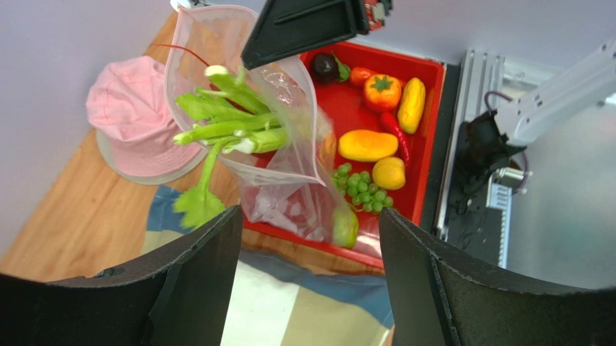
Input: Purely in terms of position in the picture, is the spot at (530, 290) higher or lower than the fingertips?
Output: lower
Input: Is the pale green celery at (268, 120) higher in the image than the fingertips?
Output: yes
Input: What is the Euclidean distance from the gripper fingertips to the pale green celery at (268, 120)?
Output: 12.7 cm
